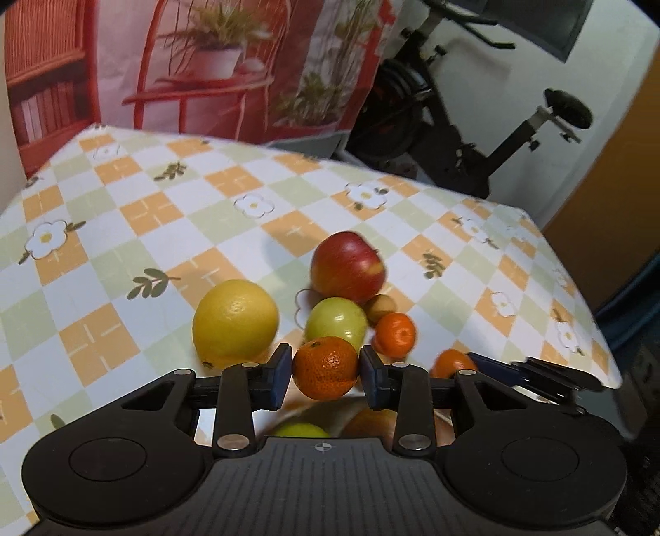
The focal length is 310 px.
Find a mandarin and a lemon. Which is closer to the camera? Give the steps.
Mandarin: at (326, 367), depth ≈ 13.9 cm
Lemon: at (235, 318), depth ≈ 18.1 cm
Depths: 13.9 < 18.1
Closer: mandarin
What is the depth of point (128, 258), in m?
0.237
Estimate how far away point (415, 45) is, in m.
0.945
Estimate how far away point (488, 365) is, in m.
0.223
